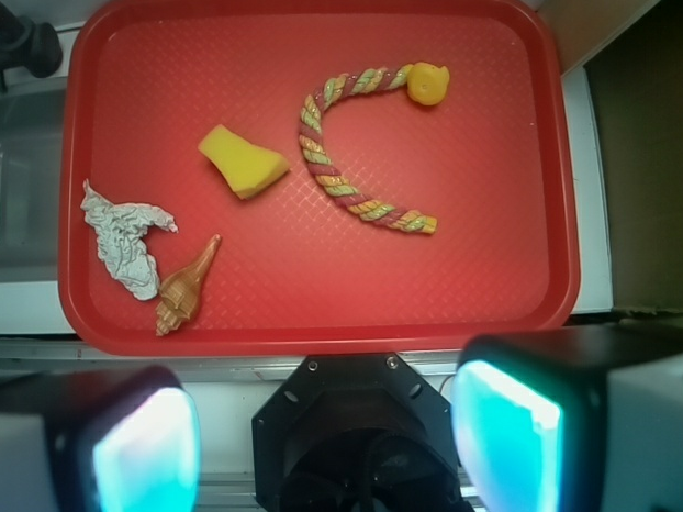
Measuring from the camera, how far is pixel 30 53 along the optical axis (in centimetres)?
27.2

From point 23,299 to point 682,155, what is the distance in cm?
51.4

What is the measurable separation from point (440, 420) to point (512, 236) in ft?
0.503

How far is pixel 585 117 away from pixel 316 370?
0.315 metres

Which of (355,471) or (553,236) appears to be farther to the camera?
(553,236)

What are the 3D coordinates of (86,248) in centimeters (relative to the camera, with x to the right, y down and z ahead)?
(-20.1, -0.6, 26.9)

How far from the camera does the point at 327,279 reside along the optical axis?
0.281 m

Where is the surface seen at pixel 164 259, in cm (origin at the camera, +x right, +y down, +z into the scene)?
(-13.8, 0.3, 27.4)

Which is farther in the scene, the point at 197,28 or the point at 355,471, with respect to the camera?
the point at 197,28

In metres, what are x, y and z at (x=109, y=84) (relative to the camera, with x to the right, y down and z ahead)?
(-0.193, -0.143, 0.282)

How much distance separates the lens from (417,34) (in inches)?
11.87

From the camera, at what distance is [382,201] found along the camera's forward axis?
288 mm

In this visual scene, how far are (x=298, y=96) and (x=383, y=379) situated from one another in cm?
22.9

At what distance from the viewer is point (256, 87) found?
289 mm

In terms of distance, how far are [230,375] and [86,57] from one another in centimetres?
28.6

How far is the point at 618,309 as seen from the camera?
0.976 feet

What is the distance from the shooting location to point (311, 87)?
29.2 centimetres

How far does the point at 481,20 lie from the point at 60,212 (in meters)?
0.383

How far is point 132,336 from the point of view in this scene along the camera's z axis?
26.3cm

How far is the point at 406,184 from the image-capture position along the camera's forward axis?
0.291 m
